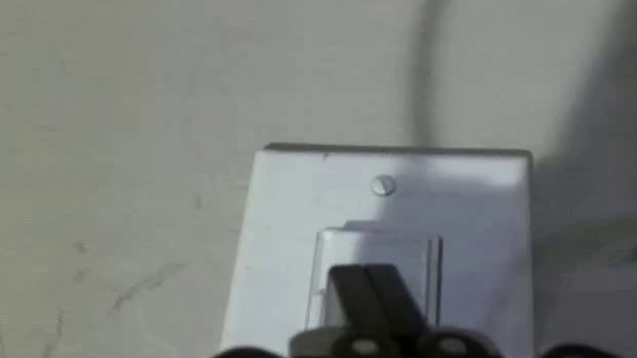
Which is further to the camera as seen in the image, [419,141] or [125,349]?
[419,141]

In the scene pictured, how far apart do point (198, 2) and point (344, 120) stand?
81 mm

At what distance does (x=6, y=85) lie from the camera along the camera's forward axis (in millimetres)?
270

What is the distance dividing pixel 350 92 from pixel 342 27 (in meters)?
0.030

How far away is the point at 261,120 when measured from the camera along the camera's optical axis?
250 mm

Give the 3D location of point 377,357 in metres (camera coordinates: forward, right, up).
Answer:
(0.125, 0.010, -0.030)

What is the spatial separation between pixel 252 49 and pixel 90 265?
9.6cm

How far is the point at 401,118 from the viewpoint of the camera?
0.802 feet

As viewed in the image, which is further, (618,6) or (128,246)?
(618,6)

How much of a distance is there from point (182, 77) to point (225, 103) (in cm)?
2.1

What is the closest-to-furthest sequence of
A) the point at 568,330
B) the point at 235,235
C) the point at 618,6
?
the point at 568,330, the point at 235,235, the point at 618,6

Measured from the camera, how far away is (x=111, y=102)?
261 millimetres

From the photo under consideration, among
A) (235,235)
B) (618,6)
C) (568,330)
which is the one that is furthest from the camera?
(618,6)

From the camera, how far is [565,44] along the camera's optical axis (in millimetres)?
255

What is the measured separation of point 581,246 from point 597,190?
0.062ft

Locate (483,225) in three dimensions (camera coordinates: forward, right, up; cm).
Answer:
(21.4, 4.5, -1.3)

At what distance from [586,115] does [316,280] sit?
0.318 ft

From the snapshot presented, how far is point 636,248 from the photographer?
21.1 centimetres

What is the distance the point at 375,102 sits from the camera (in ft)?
0.818

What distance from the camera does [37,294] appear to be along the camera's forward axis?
8.64 inches

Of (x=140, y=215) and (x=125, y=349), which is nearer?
(x=125, y=349)

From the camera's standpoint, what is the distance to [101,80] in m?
0.267

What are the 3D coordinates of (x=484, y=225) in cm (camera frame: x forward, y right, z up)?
(21.4, 4.5, -1.3)
